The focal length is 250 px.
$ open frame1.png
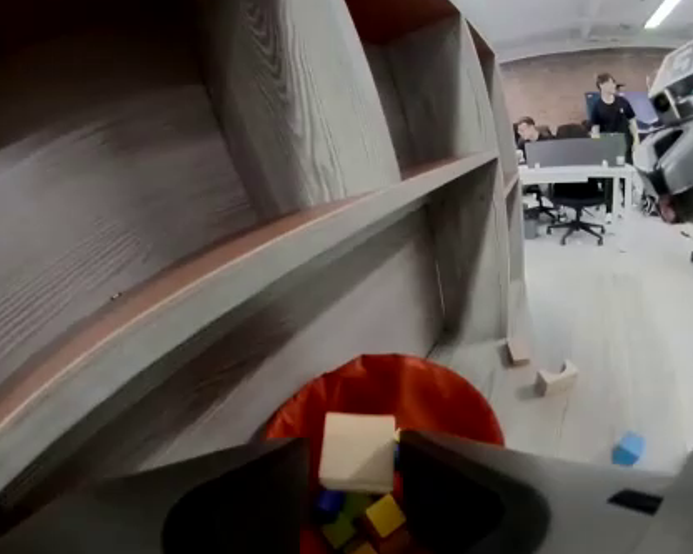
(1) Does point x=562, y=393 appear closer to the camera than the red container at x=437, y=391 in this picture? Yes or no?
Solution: No
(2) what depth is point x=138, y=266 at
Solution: 14cm
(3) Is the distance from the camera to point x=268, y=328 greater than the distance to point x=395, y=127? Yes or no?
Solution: No
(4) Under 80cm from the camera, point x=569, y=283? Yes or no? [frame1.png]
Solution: Yes
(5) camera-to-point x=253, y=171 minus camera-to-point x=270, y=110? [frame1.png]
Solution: 4cm
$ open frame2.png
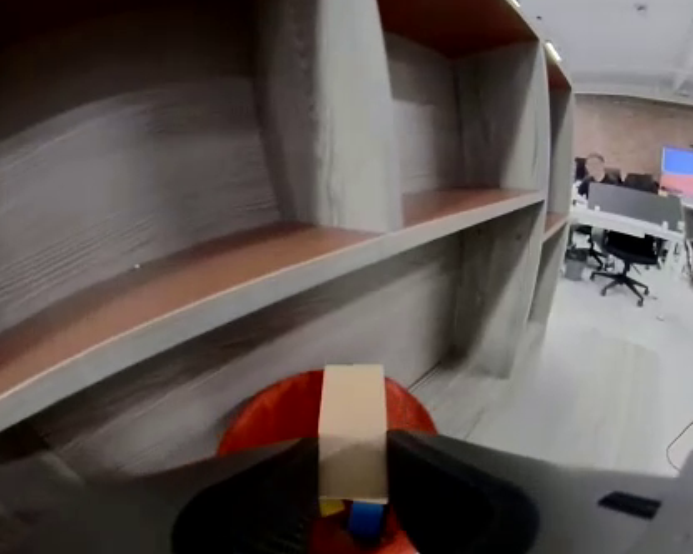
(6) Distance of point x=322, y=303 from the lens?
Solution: 27cm
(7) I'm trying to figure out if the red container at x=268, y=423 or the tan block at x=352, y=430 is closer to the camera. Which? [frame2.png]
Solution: The tan block
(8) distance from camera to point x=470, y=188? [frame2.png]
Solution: 32cm
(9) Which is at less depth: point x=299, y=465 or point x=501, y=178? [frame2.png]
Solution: Point x=299, y=465
